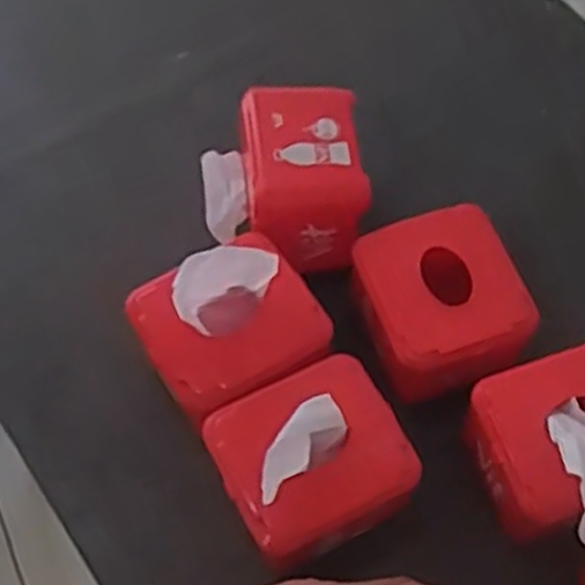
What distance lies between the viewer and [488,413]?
63.0cm

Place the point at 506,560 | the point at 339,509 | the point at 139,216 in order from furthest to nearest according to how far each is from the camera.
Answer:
the point at 139,216 > the point at 506,560 > the point at 339,509

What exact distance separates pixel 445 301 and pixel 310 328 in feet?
0.345

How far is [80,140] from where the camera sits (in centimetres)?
86.9

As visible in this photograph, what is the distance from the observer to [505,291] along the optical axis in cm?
68.8

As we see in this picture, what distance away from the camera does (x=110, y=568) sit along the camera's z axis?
0.659 metres

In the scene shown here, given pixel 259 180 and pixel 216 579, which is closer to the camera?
pixel 216 579

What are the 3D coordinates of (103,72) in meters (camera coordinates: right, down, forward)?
(-0.179, -0.208, 0.902)

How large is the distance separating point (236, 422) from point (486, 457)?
7.06 inches

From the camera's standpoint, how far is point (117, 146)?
86.7cm

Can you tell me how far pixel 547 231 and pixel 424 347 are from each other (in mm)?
232

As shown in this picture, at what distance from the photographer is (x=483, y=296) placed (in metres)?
0.680

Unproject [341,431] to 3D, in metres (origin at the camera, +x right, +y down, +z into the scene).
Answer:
(0.034, 0.097, 0.622)

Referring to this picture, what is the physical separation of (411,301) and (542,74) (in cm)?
34.4

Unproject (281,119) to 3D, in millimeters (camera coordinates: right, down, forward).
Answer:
(-8, -136, 734)

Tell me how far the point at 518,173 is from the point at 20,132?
0.466 m

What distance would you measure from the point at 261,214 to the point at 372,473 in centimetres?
22.6

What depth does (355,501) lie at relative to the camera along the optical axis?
0.616 metres

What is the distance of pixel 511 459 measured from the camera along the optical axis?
24.23 inches

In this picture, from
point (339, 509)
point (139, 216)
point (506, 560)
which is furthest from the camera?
point (139, 216)

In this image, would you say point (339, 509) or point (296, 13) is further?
point (296, 13)

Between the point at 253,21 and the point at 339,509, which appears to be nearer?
the point at 339,509

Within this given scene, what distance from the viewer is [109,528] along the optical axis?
0.672 m
